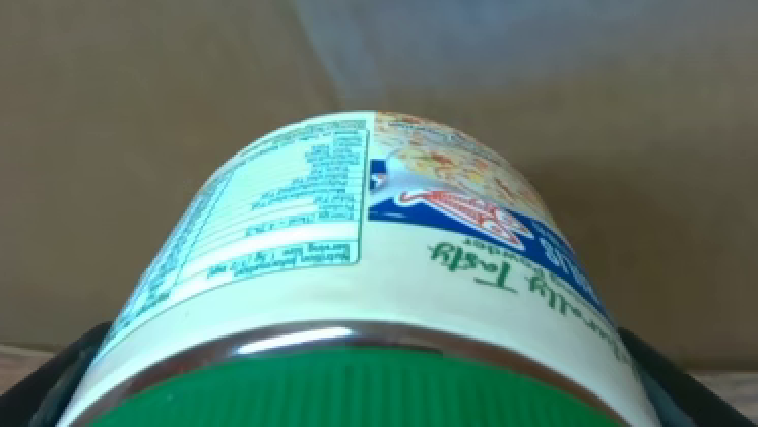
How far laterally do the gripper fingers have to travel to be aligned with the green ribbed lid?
0.3 centimeters to the left
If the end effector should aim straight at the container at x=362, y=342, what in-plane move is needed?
0.1 centimeters to the left; 2.6 centimeters up
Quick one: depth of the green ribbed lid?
5.5 centimeters
